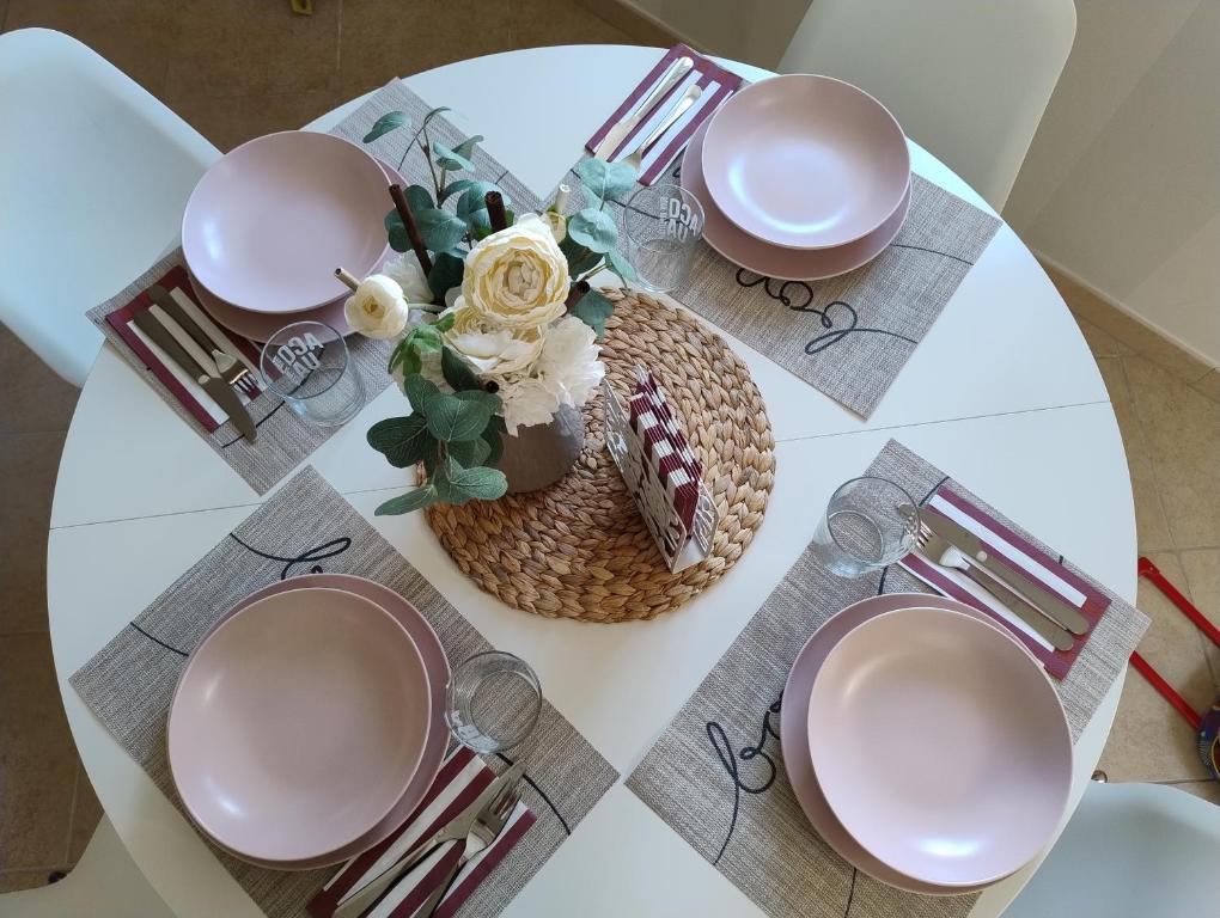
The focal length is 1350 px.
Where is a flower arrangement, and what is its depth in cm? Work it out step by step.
Location: (482, 313)
Endpoints: (441, 500), (482, 138)
Apparent span = √((482 - 441)² + (500 - 138)²) = 364 px
Physical span ≈ 30.5 cm
Depth = focal length × physical span / apparent span = 1350 × 30.5 / 364 = 113.1 cm
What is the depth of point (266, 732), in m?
1.302
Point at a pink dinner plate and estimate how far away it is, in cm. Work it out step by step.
Location: (801, 739)
Endpoints: (843, 610), (843, 858)
Apparent span = 858 - 610 = 248 px
Physical span ≈ 24.1 cm
Depth = focal length × physical span / apparent span = 1350 × 24.1 / 248 = 131.2 cm
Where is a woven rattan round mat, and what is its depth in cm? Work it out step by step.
Location: (595, 502)
Endpoints: (513, 605), (740, 361)
Apparent span = √((740 - 513)² + (605 - 361)²) = 333 px
Physical span ≈ 34.7 cm
Depth = focal length × physical span / apparent span = 1350 × 34.7 / 333 = 140.7 cm
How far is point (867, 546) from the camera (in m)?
1.386
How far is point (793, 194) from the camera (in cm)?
155.2
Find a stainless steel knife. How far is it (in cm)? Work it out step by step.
Location: (1008, 573)
Endpoints: (921, 513), (1087, 631)
Apparent span = √((1087 - 921)² + (631 - 513)²) = 204 px
Physical span ≈ 21.0 cm
Depth = focal length × physical span / apparent span = 1350 × 21.0 / 204 = 139.0 cm
